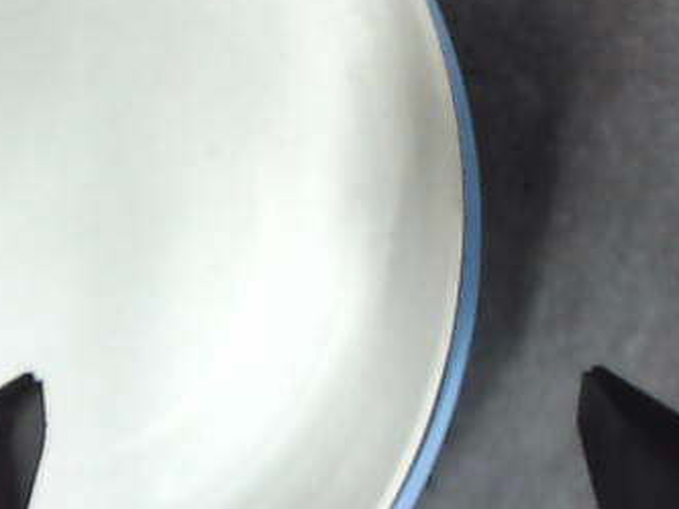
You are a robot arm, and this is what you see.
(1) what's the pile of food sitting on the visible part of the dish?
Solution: there's no food, that part is empty
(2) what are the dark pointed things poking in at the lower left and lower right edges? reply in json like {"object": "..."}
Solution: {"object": "gripper fingers"}
(3) How far into the scene is the white plate at (33, 163), counting from the camera (inches)?
Solution: It's 8.4 inches away.
(4) Which is further off, the spot at (596, 414) or the spot at (127, 294)?
Solution: The spot at (127, 294), I'd say.
(5) Tell me how far into the scene the spot at (421, 157) sits, measured from the camera. (Unit: inches)
Solution: It's 6.9 inches away.
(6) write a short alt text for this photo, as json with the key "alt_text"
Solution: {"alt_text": "close-up from above of part of a white dish with a blue rim on a dark grey surface, with black gripper tips at the lower edges"}
